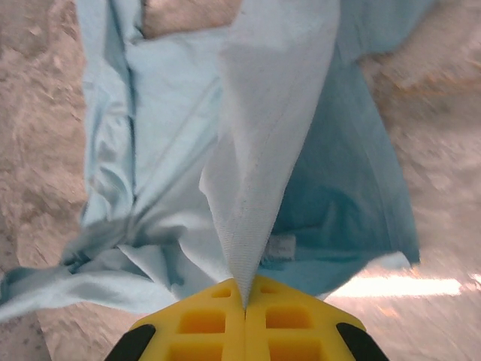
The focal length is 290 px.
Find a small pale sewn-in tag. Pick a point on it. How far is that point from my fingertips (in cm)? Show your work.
Where the fingertips would meet: pixel (244, 292), depth: about 9.3 cm
Small pale sewn-in tag: pixel (279, 246), depth: about 24.3 cm
Ahead = object depth - fingertip depth = 24.3 - 9.3 = 15.0 cm
Right of the fingertips: about 3.1 cm
Down from the fingertips: about 1.9 cm
Distance = sqrt(ahead^2 + right^2 + down^2) = sqrt(15.0^2 + 3.1^2 + 1.9^2) = 15.4 cm
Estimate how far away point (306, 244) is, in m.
0.247
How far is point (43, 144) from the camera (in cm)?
48.9
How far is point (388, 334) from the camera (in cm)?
25.1
